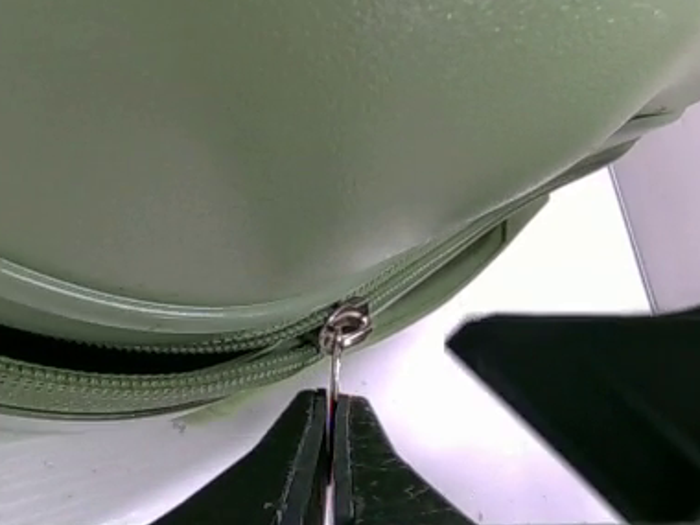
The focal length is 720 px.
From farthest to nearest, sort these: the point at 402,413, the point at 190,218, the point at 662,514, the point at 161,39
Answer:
the point at 402,413
the point at 662,514
the point at 190,218
the point at 161,39

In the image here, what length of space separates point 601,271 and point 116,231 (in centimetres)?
52.3

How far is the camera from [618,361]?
190mm

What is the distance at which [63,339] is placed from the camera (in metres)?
0.114

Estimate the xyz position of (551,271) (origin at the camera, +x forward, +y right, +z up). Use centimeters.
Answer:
(50.3, 14.1, -0.7)

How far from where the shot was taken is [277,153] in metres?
0.095

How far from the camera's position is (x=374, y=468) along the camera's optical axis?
0.322 ft

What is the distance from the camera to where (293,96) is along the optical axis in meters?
0.089

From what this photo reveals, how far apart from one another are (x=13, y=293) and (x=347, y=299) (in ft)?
0.239

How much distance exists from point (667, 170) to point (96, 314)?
660 mm

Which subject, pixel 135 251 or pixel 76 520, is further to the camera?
pixel 76 520

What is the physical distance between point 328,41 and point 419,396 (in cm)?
28.9

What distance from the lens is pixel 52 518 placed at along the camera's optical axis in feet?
0.699

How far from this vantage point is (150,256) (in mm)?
102

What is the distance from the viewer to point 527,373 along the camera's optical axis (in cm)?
19.7

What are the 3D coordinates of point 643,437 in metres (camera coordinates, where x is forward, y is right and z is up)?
(0.187, 0.078, -0.047)

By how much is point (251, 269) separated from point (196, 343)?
0.075 ft

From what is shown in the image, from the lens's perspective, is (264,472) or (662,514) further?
(662,514)

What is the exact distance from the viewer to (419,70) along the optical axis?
0.095m

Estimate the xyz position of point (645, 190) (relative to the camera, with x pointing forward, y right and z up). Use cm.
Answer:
(67.8, 27.7, 6.7)

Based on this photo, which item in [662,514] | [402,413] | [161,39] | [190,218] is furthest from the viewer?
[402,413]

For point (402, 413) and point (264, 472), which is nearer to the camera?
point (264, 472)

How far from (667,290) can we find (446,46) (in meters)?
0.645
